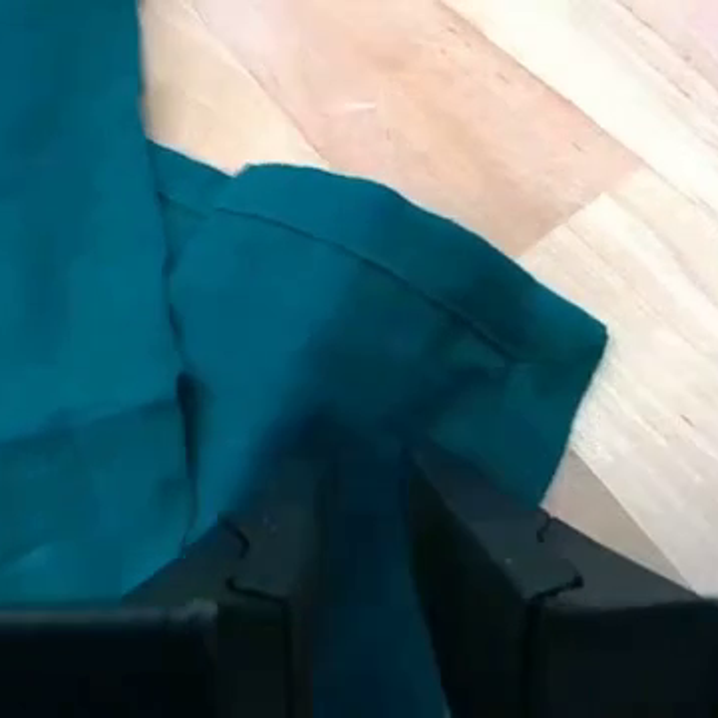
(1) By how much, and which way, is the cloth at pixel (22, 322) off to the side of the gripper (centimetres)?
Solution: For the cloth at pixel (22, 322): 7.9 centimetres left.
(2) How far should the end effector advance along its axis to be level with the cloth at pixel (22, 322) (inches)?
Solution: About 1.9 inches along the axis.
